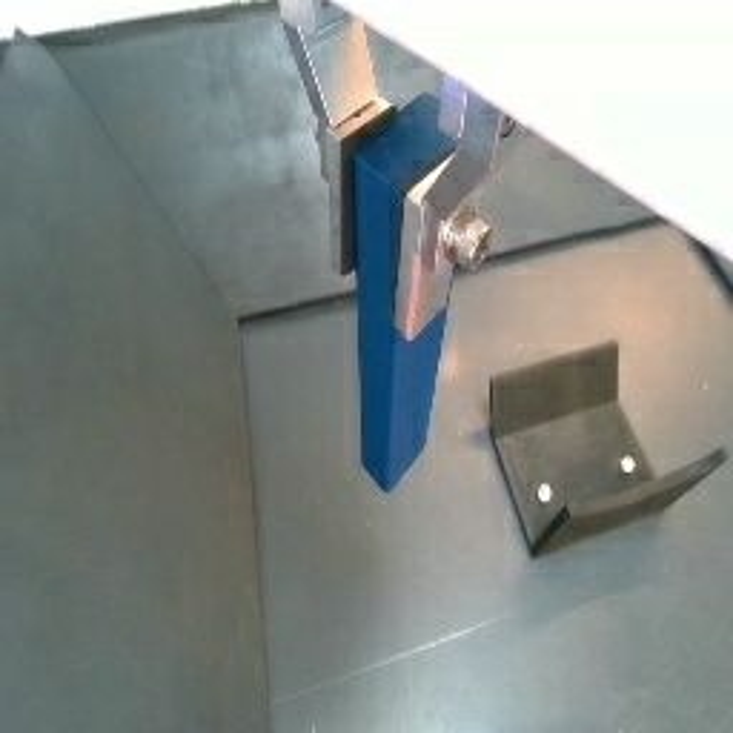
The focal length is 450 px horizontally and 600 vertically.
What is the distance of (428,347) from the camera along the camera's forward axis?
0.581 feet

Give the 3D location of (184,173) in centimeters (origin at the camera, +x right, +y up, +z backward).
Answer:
(-15.7, 13.3, -40.4)

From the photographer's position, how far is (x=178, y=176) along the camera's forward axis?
1.323ft

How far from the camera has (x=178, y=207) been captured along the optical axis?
0.407 m

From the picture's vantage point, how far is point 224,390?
38.1 cm

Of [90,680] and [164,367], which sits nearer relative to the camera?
[90,680]

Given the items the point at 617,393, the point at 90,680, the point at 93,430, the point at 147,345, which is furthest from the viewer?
the point at 617,393

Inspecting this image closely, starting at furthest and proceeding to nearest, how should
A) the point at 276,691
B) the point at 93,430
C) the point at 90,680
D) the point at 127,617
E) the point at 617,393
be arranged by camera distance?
the point at 617,393, the point at 276,691, the point at 93,430, the point at 127,617, the point at 90,680

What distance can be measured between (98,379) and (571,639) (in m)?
0.355

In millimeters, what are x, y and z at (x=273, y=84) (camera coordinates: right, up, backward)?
(-77, 196, -407)

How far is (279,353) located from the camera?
1.392 feet

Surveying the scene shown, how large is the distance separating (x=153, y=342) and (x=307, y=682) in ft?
0.716

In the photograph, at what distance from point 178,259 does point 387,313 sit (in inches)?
12.10

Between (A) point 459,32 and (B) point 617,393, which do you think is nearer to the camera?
(A) point 459,32

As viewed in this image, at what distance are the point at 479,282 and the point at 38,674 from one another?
1.352 ft

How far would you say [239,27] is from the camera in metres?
0.396

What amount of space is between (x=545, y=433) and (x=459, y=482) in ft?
0.269

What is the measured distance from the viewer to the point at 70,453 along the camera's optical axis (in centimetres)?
26.0

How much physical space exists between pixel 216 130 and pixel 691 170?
1.346 feet

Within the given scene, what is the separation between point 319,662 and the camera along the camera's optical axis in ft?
1.033

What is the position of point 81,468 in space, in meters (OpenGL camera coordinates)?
(-0.163, -0.044, -0.262)

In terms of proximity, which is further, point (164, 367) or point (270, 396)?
point (270, 396)

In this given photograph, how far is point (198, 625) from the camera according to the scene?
0.924 feet
